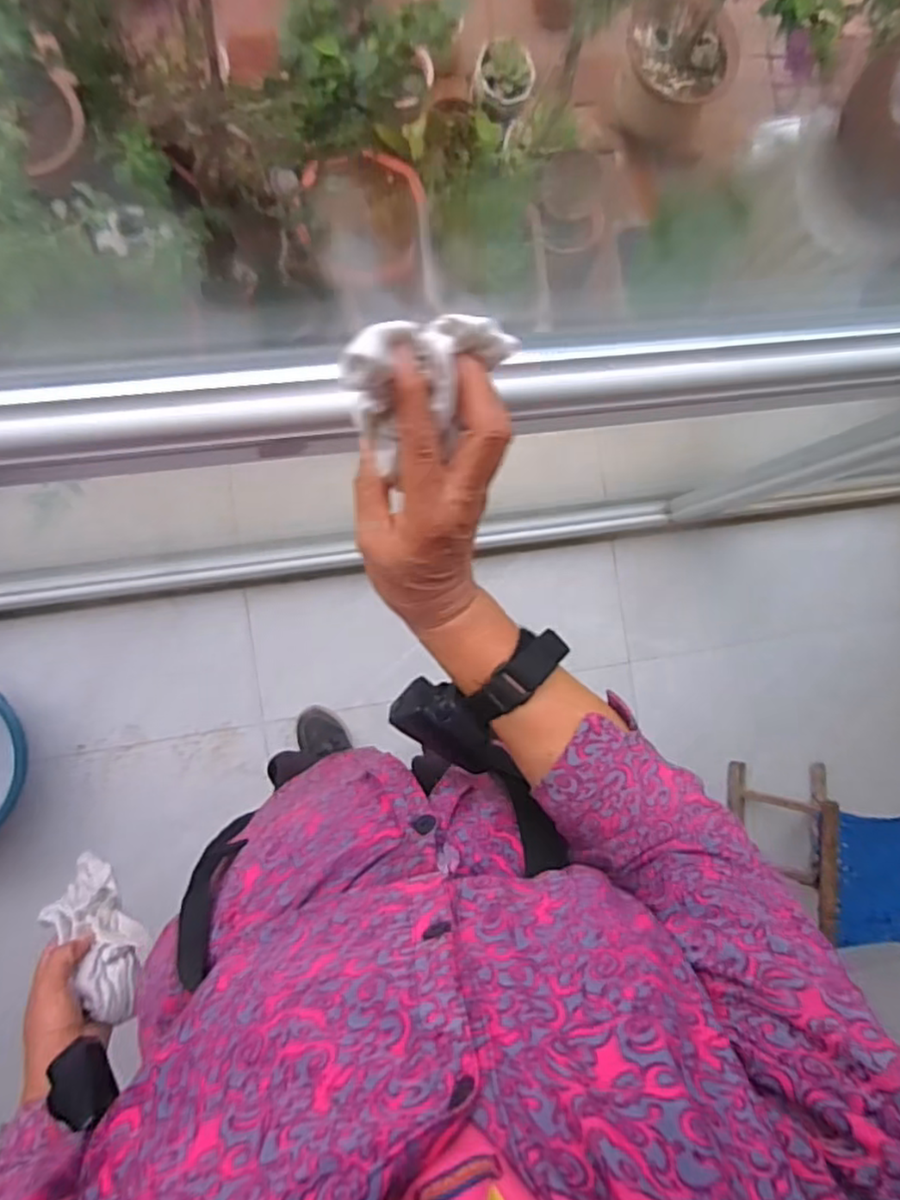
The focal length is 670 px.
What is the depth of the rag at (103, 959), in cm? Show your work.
Edges: (86, 851), (114, 1026)
Physical size ≈ 16.7 cm
Size in the image = sqrt((114 - 86)^2 + (1026 - 851)^2) = 177 px
Depth = focal length * physical size / size in the image = 670 * 16.7 / 177 = 63.2 cm
